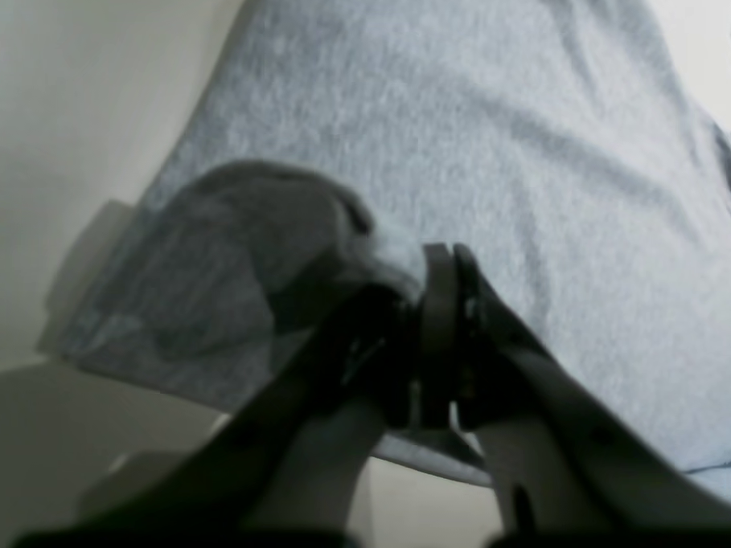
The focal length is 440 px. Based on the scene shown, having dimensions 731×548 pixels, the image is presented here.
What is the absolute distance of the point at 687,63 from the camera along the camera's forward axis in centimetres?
34.6

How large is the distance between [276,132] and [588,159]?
193mm

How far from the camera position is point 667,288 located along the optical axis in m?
0.299

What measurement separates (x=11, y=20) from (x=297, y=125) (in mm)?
81

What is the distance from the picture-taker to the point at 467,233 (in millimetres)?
205

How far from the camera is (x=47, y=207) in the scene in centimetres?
13.3

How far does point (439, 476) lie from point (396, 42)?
19.2 centimetres

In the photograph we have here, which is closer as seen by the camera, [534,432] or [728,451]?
[534,432]

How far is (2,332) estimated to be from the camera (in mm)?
128

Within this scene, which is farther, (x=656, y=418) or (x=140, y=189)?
(x=656, y=418)

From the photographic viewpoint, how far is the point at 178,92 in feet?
0.493

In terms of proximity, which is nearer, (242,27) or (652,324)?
(242,27)

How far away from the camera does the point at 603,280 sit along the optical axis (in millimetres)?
259

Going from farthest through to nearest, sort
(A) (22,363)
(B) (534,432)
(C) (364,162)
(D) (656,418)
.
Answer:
1. (D) (656,418)
2. (C) (364,162)
3. (A) (22,363)
4. (B) (534,432)

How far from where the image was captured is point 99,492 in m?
0.135

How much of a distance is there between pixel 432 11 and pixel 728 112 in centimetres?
38.0

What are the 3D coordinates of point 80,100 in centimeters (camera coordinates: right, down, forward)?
(-8.1, -5.0, 13.8)

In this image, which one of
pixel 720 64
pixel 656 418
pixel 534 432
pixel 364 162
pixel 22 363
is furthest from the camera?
pixel 720 64

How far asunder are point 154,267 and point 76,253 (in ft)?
0.080

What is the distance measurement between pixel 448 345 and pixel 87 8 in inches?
5.68

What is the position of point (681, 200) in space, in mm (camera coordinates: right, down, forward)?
(246, -58, 309)

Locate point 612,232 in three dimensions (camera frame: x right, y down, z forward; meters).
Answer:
(0.161, -0.027, 0.267)

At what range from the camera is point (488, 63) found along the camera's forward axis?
21.8 centimetres
